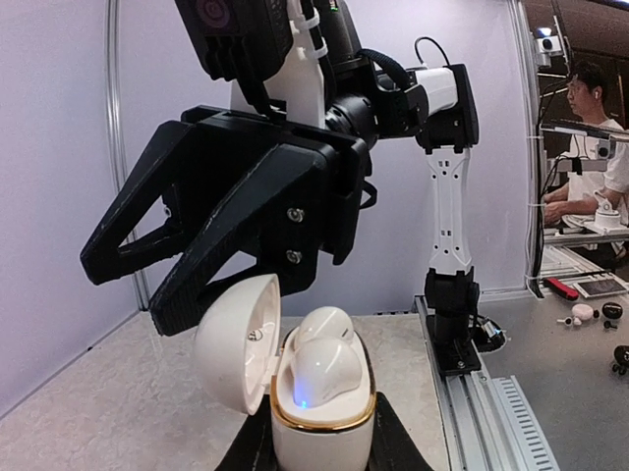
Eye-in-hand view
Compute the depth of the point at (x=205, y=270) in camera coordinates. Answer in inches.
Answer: around 4.4 inches
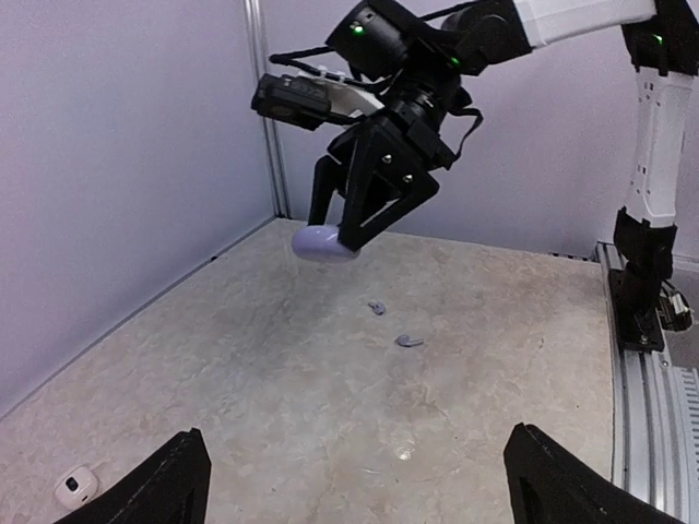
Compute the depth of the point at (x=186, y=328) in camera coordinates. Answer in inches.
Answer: around 21.6 inches
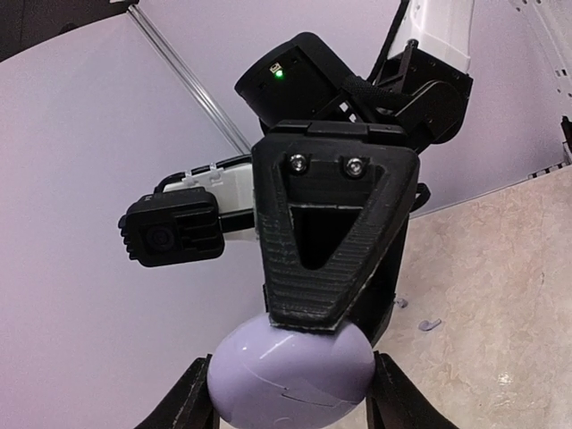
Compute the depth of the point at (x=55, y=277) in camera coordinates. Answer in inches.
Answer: around 19.8 inches
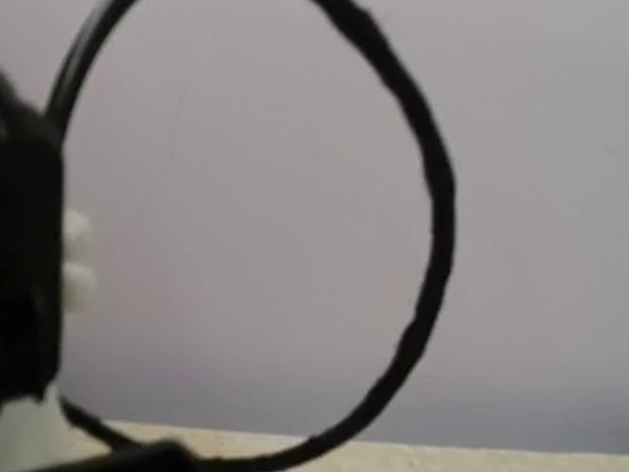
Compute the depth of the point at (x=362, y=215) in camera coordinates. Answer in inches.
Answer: around 27.1 inches
